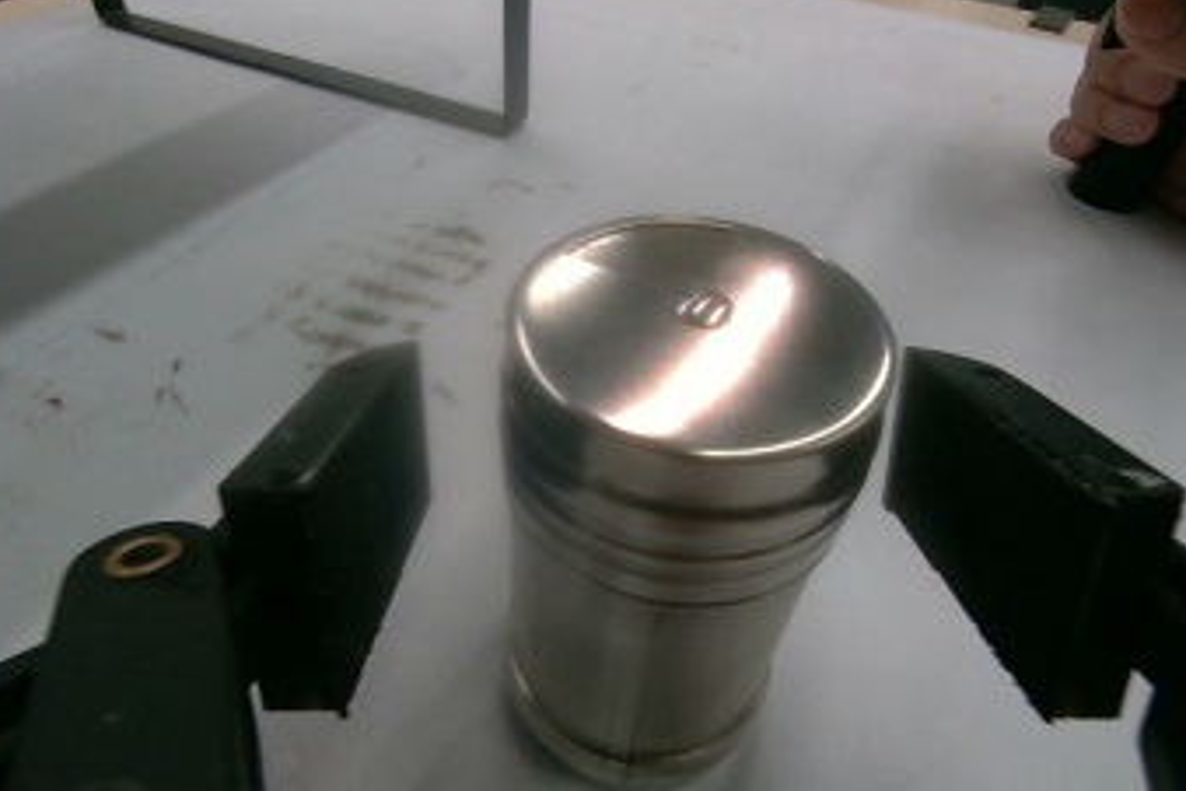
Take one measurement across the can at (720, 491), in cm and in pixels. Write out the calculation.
Actual size ≈ 3.5 cm
Opposite edges: (512, 491), (858, 491)
Apparent size = 858 − 512 = 346 px
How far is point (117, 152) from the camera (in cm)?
25.4
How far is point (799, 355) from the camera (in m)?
0.074
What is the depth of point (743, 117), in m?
0.298
